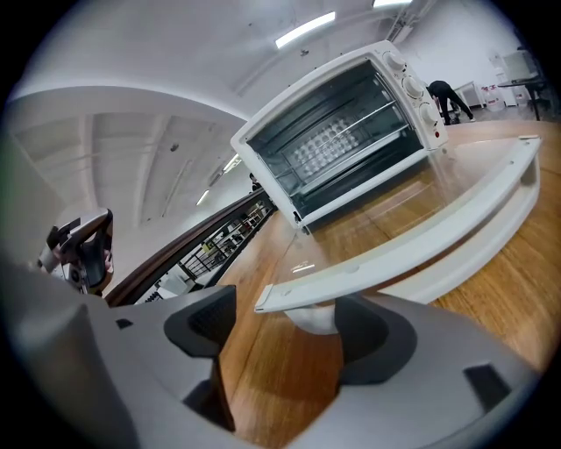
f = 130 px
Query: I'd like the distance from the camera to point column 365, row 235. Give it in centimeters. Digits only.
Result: 16.7
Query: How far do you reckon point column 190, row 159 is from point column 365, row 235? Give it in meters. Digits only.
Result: 4.891
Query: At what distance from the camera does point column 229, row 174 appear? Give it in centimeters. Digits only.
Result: 529.5
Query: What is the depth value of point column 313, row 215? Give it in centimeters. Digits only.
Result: 28.2
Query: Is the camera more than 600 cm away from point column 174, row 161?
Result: No
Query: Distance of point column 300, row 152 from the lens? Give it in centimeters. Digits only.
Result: 43.8
